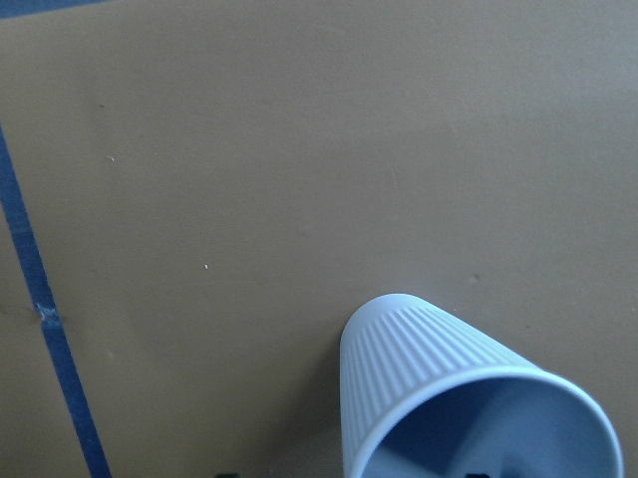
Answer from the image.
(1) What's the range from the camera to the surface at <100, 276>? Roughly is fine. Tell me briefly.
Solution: It's about 212 mm away.
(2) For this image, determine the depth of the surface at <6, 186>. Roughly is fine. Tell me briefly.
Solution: Looks like 201 mm.
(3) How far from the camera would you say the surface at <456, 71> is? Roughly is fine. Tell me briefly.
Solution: Maybe 210 mm.
